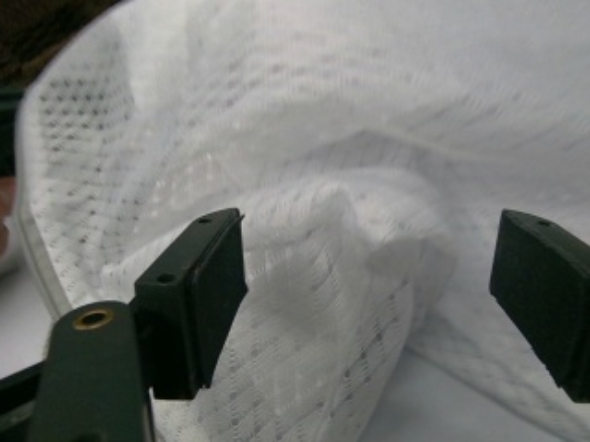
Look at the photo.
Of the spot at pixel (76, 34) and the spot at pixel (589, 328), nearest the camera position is the spot at pixel (589, 328).
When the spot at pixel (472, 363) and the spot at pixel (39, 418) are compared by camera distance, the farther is the spot at pixel (472, 363).
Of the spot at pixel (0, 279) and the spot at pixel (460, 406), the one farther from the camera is the spot at pixel (0, 279).
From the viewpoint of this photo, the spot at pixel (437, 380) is 13.8 centimetres away.
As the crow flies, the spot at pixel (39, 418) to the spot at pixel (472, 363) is 13.0 centimetres.
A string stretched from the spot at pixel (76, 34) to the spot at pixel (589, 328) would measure 43.6 centimetres.
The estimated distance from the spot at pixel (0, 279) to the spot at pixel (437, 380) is 28.5 centimetres.
